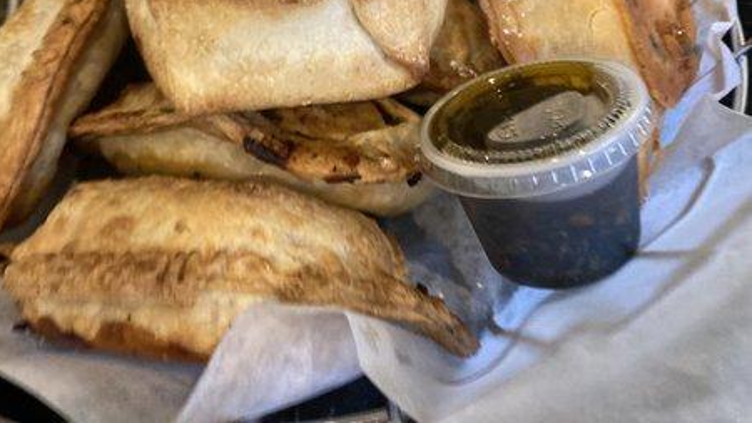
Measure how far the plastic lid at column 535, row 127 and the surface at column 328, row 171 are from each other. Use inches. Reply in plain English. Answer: The real-world distance between the plastic lid at column 535, row 127 and the surface at column 328, row 171 is approximately 2.5 inches.
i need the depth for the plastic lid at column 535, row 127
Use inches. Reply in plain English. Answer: The range from the camera to the plastic lid at column 535, row 127 is 15.4 inches.
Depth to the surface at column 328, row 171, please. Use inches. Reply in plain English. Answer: The depth of the surface at column 328, row 171 is 16.2 inches.
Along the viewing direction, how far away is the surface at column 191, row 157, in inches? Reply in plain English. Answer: Seen from the camera, the surface at column 191, row 157 lies at a depth of 17.2 inches.
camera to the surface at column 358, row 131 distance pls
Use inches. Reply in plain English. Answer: The surface at column 358, row 131 sits 17.0 inches from the camera.
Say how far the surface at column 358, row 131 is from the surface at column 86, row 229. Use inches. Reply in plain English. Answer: In the real scene, the surface at column 358, row 131 and the surface at column 86, row 229 are separated by 3.5 inches, point to point.
